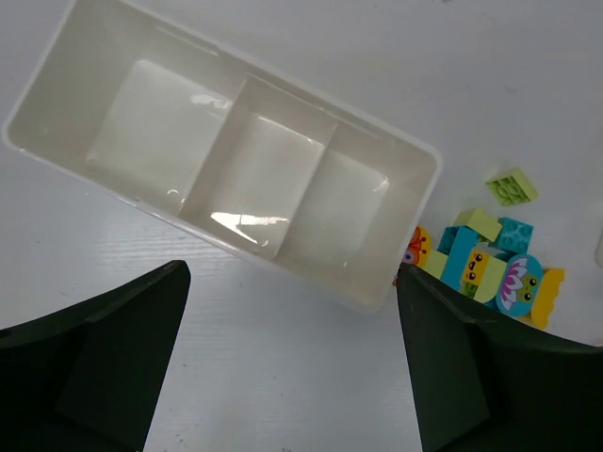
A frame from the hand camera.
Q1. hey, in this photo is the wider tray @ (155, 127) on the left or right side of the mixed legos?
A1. left

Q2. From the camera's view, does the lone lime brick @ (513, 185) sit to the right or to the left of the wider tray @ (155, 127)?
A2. right

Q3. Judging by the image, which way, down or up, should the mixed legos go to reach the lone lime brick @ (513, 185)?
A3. up

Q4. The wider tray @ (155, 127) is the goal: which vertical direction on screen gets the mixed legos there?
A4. up

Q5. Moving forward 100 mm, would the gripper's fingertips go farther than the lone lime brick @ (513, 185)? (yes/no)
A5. no

